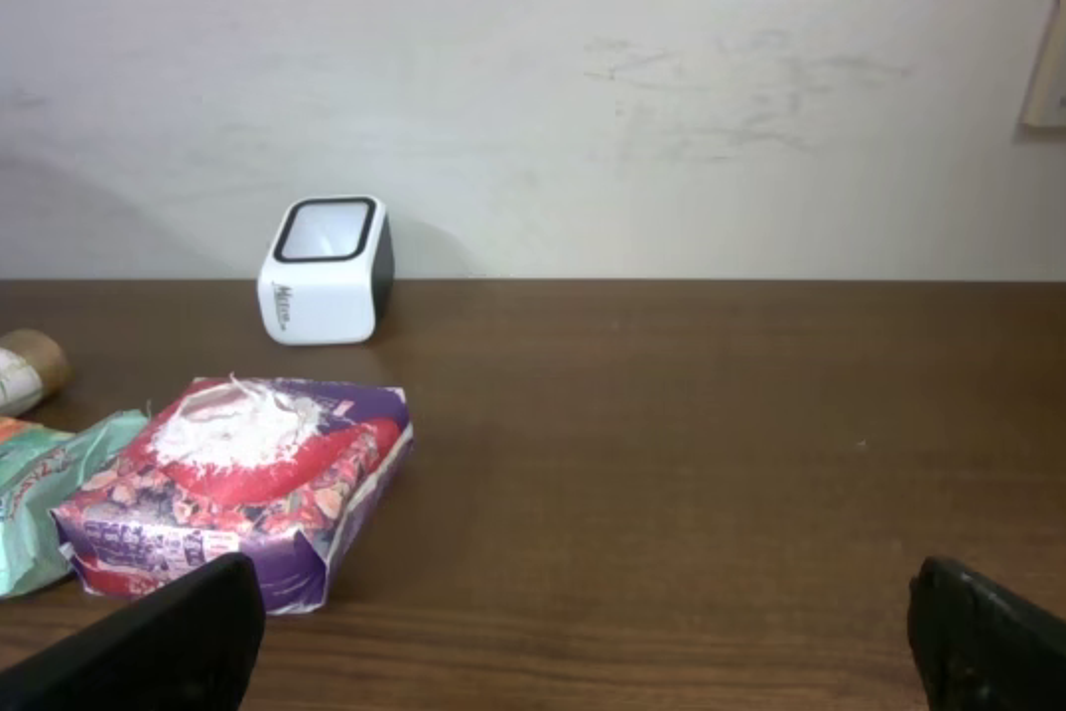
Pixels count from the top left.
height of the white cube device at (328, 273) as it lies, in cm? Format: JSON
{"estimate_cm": 8.7}

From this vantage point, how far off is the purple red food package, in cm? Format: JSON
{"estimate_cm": 29.4}

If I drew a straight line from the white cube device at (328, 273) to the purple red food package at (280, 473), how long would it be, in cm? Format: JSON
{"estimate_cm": 24.7}

